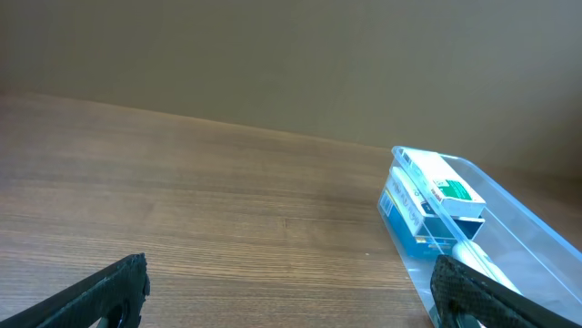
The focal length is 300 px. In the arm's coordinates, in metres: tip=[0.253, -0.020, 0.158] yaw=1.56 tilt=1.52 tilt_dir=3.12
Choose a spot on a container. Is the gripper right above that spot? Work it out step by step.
Container: pixel (524, 254)
Where the gripper would land: below the image
Offset right in the image ≈ 0.296 m
Offset up in the image ≈ 0.176 m
Image right, in the arm's axes = (cos(yaw), sin(yaw)) = (cos(1.56), sin(1.56)) = (0.011, 1.000)
Image up, in the arm's axes = (-sin(yaw), cos(yaw)) = (-1.000, 0.011)
Move = offset right × image right + offset up × image up = 0.296 × (0.011, 1.000) + 0.176 × (-1.000, 0.011) = (-0.173, 0.298) m
New position = tip + move = (0.253, -0.020) + (-0.173, 0.298) = (0.080, 0.278) m
Length of the move = √((-0.173)² + 0.298²) = 0.345 m
Lined up (within 0.02 m)? 0.345 ≥ 0.02, so no
